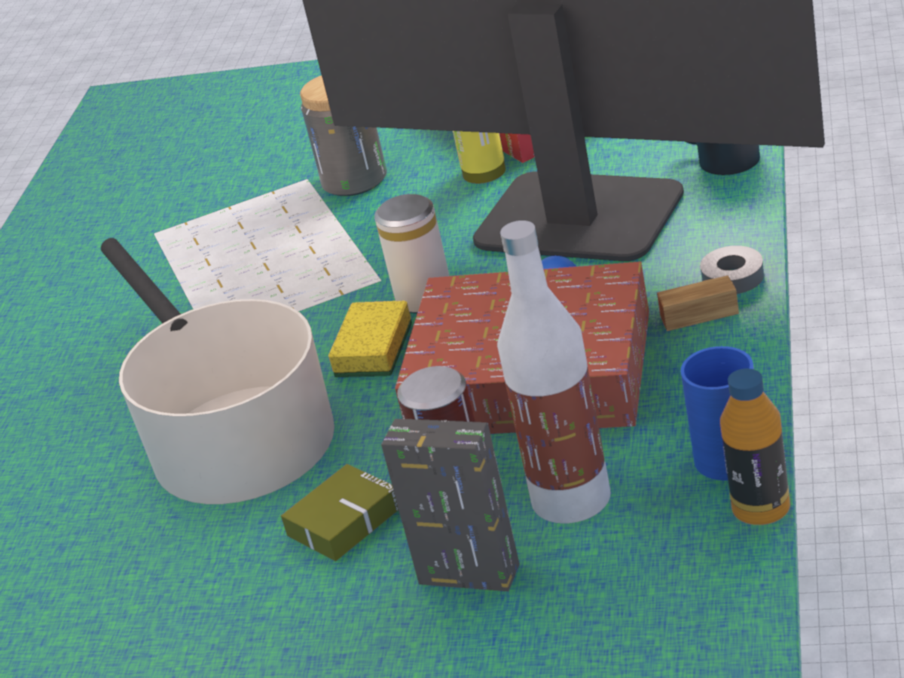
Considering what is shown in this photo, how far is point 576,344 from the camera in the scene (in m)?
1.60

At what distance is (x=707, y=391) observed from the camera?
164.5 centimetres

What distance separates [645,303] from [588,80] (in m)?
0.27

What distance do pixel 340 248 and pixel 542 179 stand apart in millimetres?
269

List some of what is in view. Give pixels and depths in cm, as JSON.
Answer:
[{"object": "bottle", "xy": [754, 451], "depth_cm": 159.4}, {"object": "jar", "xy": [340, 147], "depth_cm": 224.8}]

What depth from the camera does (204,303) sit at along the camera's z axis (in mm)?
2146

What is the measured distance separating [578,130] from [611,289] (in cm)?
24.7

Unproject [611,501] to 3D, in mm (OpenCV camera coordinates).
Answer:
(150, 153, 1708)

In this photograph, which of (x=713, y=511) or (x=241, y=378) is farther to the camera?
(x=241, y=378)

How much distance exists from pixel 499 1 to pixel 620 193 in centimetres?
28.9

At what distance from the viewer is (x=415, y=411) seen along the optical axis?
1.69 m

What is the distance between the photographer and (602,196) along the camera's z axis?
2.15 metres

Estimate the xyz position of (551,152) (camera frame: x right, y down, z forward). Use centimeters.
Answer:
(11.3, -21.3, 206.5)

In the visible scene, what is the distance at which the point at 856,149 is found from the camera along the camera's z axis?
12.885 feet

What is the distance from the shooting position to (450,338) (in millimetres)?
1867

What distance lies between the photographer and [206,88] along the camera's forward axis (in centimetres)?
264.4

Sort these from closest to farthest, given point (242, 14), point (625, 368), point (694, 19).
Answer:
point (625, 368) → point (694, 19) → point (242, 14)

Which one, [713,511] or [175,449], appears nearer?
[713,511]
